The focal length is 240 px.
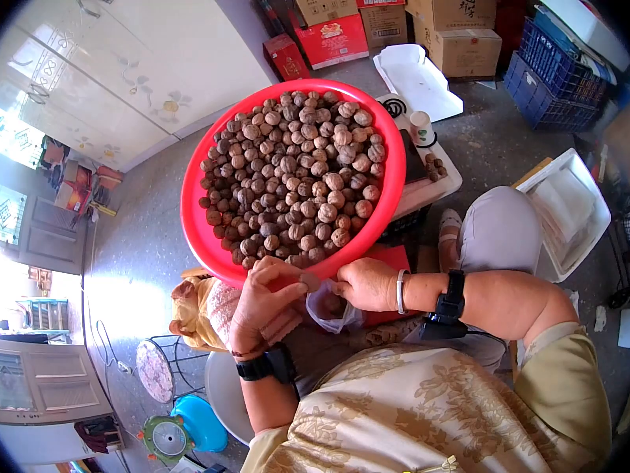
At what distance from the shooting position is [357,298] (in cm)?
33.1

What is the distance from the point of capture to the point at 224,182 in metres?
0.597

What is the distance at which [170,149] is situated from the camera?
4.748 ft

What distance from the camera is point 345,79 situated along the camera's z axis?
1.142 metres

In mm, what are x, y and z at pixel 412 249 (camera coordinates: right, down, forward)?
(345, 44, 813)

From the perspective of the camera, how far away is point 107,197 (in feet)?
5.639

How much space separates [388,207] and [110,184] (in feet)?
8.551

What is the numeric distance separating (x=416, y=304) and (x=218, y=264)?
0.392 m

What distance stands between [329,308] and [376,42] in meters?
1.409

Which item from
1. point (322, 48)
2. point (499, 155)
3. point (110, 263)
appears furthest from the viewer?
point (110, 263)

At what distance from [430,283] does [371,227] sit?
0.508 feet

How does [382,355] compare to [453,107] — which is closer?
[382,355]

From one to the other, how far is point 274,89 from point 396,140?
0.372 metres

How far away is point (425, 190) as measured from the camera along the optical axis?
553 millimetres

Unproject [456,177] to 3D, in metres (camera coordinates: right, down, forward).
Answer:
(0.365, -0.154, 0.538)

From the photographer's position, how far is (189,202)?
55.2 cm

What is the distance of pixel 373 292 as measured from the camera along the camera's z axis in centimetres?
31.1

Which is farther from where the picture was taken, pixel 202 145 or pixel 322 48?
pixel 322 48

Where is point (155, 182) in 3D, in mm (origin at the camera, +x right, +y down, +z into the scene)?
(-1123, -389, 1415)

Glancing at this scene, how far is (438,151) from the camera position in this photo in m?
0.565

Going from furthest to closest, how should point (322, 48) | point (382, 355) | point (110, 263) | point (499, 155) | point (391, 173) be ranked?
point (110, 263)
point (322, 48)
point (499, 155)
point (391, 173)
point (382, 355)

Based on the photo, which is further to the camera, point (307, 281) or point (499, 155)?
point (499, 155)

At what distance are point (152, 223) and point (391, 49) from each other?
1.754 meters
